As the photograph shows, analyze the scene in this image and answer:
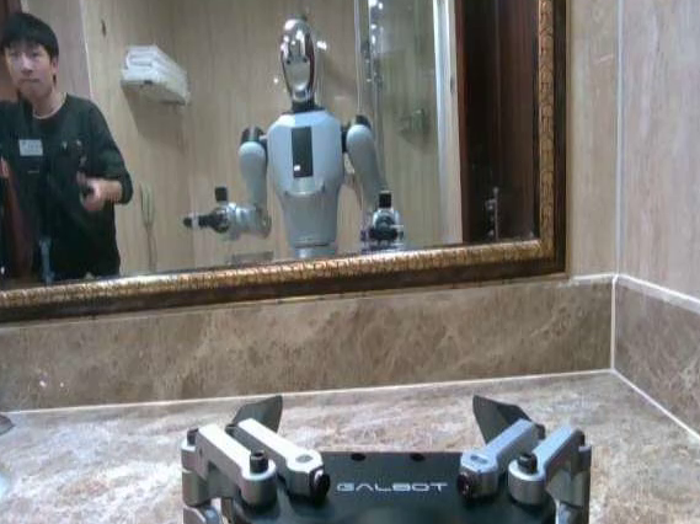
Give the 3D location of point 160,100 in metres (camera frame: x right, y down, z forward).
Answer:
(-1.284, -0.820, 2.739)

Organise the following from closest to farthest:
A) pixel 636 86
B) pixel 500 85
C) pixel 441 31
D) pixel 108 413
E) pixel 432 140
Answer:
pixel 636 86 < pixel 108 413 < pixel 500 85 < pixel 441 31 < pixel 432 140

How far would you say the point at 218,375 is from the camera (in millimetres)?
719

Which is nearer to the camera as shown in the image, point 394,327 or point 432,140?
point 394,327

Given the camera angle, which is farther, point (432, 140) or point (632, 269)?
point (432, 140)

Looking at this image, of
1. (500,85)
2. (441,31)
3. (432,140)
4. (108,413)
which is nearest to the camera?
(108,413)

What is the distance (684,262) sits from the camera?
49.0 cm

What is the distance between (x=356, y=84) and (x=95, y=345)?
2.52m

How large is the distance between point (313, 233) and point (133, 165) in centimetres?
148.4

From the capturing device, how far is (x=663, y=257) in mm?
526

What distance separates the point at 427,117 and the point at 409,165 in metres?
0.29

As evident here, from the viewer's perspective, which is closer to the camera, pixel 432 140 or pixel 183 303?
pixel 183 303

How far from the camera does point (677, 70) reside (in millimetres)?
494

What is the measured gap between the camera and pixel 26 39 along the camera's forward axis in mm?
1596

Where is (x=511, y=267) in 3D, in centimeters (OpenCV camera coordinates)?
(26.3, 0.7, 64.6)

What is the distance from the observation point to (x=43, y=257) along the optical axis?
1576 mm

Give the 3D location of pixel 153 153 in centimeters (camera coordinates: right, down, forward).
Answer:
(-131.1, -54.2, 268.7)

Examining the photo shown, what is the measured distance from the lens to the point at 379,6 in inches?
91.04

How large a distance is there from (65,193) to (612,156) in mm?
1866

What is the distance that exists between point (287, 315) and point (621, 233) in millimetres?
551

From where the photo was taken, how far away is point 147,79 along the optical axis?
2.43 metres

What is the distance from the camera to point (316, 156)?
145.3 cm

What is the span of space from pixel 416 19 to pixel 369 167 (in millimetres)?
1236
